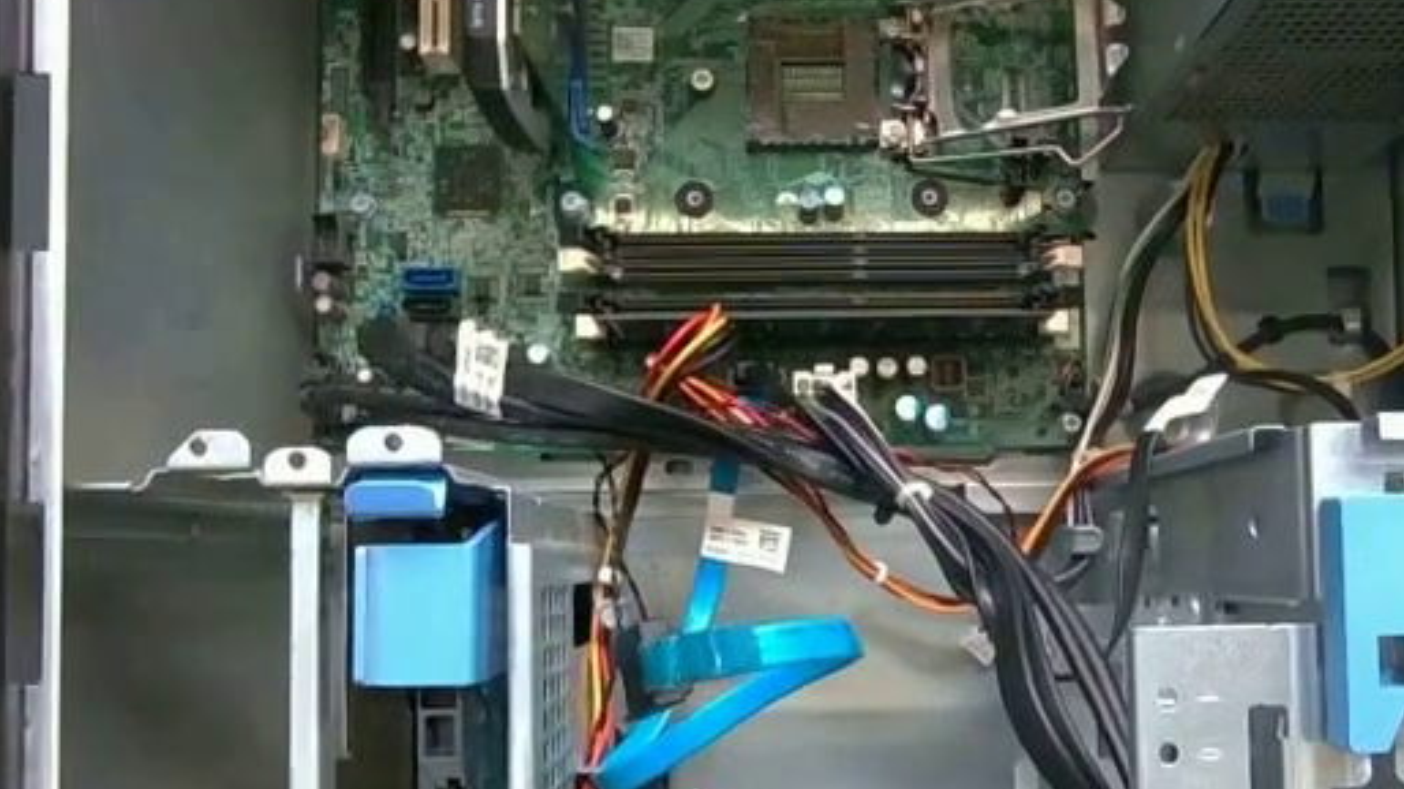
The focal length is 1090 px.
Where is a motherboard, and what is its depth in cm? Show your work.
Position in the image: (640, 88)
Endpoints: (322, 121), (1094, 156)
Size in pixels = √((1094 - 322)² + (156 - 121)²) = 773 px
Physical size ≈ 24.1 cm
Depth = focal length × physical size / size in pixels = 1090 × 24.1 / 773 = 34.0 cm
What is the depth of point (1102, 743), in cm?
24.2
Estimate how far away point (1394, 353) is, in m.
0.30
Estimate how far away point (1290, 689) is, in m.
0.20
